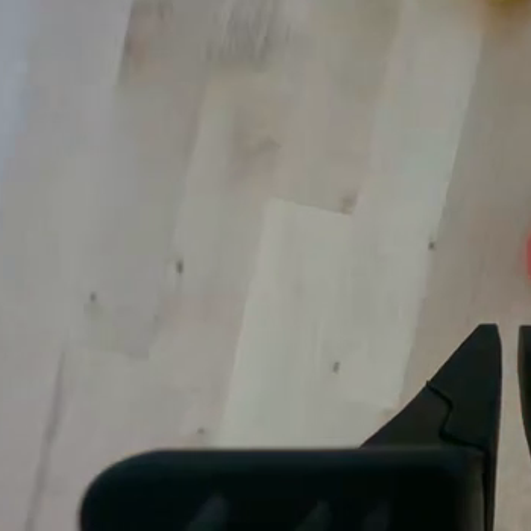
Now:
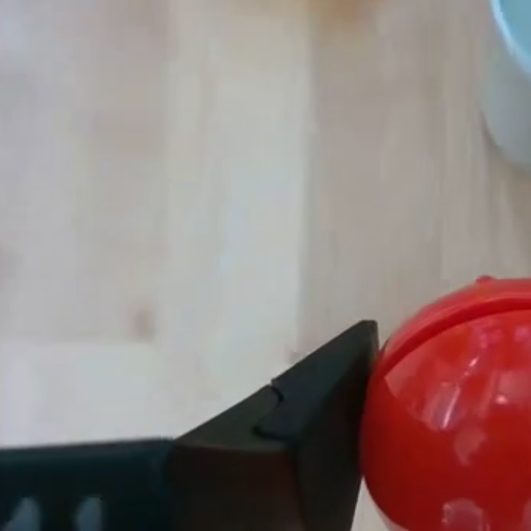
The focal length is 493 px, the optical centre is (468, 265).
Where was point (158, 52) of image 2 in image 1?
[383, 32]
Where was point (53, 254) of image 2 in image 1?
[301, 149]
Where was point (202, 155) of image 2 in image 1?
[399, 105]
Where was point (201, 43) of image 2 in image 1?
[410, 31]
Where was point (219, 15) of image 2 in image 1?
[425, 15]
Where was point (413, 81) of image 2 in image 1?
out of view
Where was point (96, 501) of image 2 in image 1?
on the gripper
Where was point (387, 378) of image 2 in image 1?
moved
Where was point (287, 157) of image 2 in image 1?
[451, 117]
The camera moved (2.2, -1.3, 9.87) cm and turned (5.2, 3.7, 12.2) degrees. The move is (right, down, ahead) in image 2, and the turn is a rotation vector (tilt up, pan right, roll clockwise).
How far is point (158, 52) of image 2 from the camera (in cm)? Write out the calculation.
In image 1: (383, 32)
Lens distortion: small
Corrected for the turn = (383, 32) rotated by (-5.2, -3.7, -12.2) degrees = (312, 107)
Disparity in x = 312 − 158 = 154 px
Pixels from centre = 312 − 468 = -156 px
Depth = (focal length × move right − pixels from centre × move ahead) / disparity = (493 × 2.2 − (-156) × 9.87) / 154 = (1084.6 − (-1539.72)) / 154 = 2624.32 / 154 = 17.0 cm
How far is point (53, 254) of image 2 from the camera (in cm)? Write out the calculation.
In image 1: (301, 149)
Lens distortion: too large to triangulate
Depth ≈ 16.0 cm
